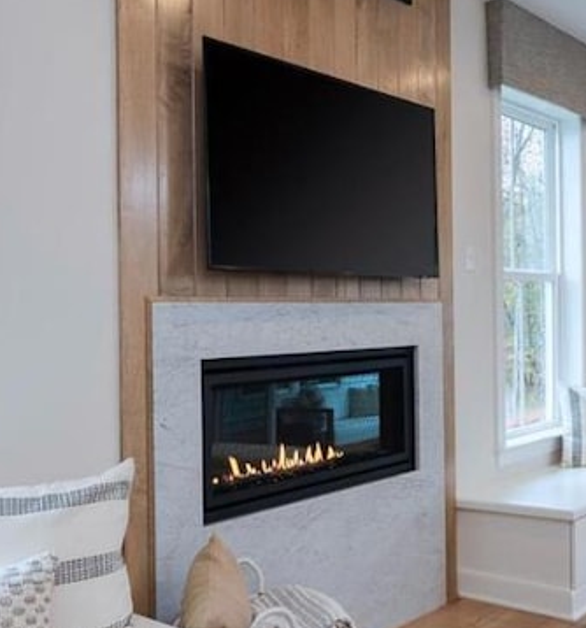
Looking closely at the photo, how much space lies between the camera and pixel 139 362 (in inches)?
93.7

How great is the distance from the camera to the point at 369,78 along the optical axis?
3313 mm

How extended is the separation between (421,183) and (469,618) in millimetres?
1724

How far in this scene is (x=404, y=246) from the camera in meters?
3.28

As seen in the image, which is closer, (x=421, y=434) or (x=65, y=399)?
(x=65, y=399)

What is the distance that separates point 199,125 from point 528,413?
2634 millimetres

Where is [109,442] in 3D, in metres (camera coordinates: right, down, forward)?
(-0.50, 0.35, 2.29)

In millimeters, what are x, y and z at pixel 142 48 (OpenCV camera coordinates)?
(-421, -733, 2499)

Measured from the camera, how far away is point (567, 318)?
4.76m

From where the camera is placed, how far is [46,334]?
218cm

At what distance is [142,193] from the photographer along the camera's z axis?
246 centimetres

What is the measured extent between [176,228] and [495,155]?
1.97 metres

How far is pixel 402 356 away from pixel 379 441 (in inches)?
13.5

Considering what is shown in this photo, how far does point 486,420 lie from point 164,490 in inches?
77.2

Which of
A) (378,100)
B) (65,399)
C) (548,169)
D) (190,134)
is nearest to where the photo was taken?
(65,399)

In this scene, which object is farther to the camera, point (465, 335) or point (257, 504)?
point (465, 335)

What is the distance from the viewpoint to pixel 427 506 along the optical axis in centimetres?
340

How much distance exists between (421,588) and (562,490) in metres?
0.83

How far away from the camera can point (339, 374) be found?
3111 mm

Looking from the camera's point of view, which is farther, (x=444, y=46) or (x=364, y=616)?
(x=444, y=46)

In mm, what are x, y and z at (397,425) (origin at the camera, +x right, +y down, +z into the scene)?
(416, 446, 3376)

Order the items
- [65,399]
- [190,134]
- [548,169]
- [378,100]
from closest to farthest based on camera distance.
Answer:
[65,399], [190,134], [378,100], [548,169]

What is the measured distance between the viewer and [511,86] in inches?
160
